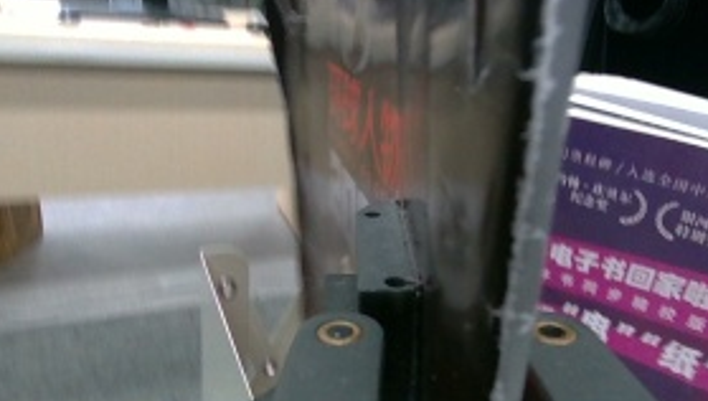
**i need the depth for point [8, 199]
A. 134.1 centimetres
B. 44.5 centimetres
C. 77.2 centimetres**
A

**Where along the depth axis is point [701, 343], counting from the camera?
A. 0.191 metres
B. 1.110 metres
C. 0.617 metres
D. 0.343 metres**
A

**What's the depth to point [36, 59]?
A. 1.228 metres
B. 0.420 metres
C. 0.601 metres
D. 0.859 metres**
A

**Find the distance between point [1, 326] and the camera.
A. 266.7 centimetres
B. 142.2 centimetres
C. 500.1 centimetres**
B

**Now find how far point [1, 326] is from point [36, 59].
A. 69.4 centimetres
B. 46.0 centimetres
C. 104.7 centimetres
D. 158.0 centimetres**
A

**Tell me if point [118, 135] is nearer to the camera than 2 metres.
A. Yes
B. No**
A

